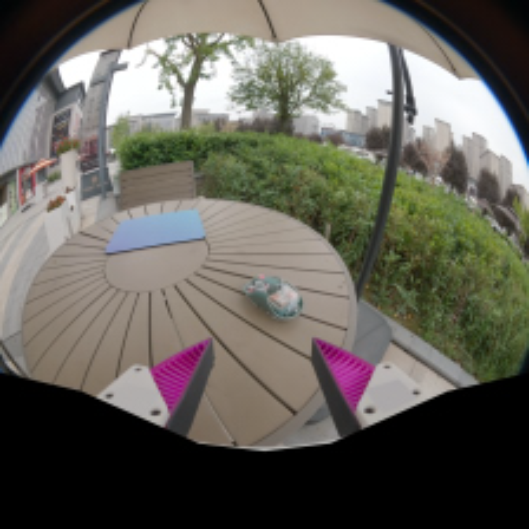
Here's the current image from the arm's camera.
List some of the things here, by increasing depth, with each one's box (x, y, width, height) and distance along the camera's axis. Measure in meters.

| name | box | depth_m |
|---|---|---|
| black umbrella pole | [357, 45, 47, 255] | 0.492 |
| blue rectangular board | [106, 210, 99, 45] | 0.502 |
| brown wooden chair | [118, 161, 78, 49] | 1.061 |
| green tree | [111, 113, 19, 38] | 3.352 |
| green tree | [366, 125, 24, 26] | 4.499 |

